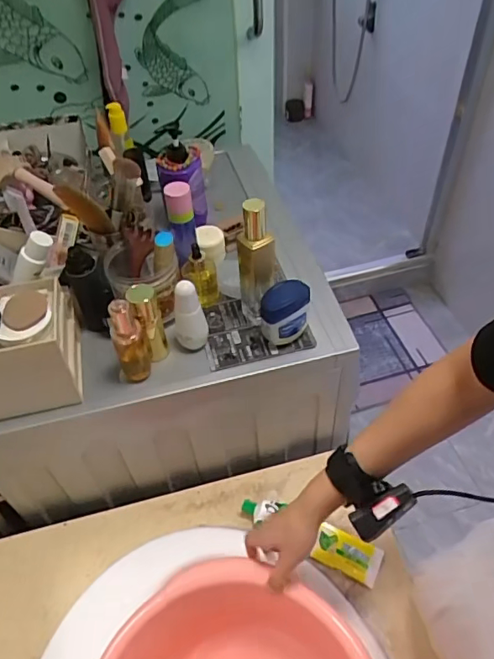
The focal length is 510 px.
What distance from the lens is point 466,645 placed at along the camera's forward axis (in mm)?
491

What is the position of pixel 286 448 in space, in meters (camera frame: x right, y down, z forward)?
(0.065, 0.195, 0.839)

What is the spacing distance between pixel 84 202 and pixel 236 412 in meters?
0.358

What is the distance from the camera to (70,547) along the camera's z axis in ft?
2.461

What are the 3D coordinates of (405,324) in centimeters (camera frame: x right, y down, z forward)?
(61.0, -1.8, 197.2)

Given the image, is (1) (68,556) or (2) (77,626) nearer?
(2) (77,626)

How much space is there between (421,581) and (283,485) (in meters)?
0.260

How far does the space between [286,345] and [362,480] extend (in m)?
0.227

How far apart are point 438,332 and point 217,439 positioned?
4.555ft

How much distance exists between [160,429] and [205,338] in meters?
0.147

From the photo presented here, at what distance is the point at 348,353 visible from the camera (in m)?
0.695

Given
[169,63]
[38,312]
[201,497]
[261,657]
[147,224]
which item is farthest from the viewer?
[169,63]

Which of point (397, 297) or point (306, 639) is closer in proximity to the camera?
point (306, 639)

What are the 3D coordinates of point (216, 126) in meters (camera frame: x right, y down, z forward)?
(-0.087, -0.573, 1.447)

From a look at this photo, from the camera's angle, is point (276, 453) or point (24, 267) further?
point (276, 453)

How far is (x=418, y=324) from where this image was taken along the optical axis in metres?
1.963

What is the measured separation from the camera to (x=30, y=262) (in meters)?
0.657

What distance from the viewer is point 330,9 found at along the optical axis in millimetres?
1520

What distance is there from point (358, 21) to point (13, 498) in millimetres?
1746

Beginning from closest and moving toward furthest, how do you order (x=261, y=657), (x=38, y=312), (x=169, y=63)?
(x=38, y=312) < (x=261, y=657) < (x=169, y=63)

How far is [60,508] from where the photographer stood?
31.48 inches

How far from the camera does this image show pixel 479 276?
1.887 meters

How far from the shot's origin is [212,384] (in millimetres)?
671
